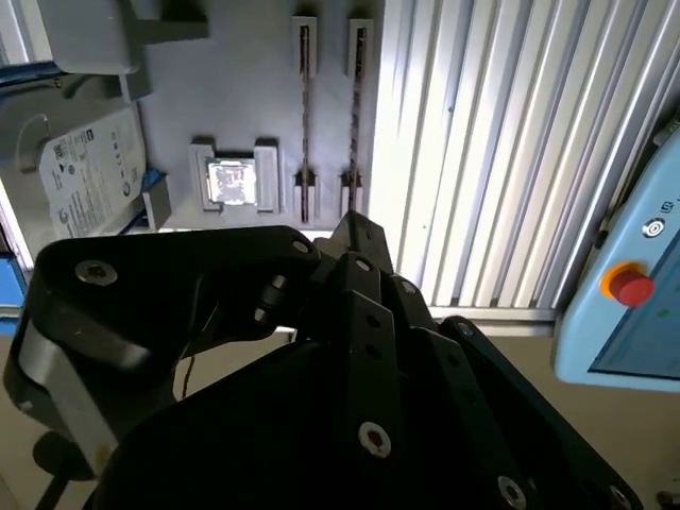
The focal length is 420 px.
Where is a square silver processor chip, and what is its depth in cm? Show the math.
Pixel: (232, 177)
Edges: (207, 181), (255, 181)
Span in the image = 255 − 207 = 48 px
True span ≈ 3.6 cm
Distance from the camera = focal length × true span ÷ span in the image = 420 × 3.6 ÷ 48 = 31.5 cm
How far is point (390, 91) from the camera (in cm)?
30.5
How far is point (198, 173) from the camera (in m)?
0.313
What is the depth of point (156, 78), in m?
0.287
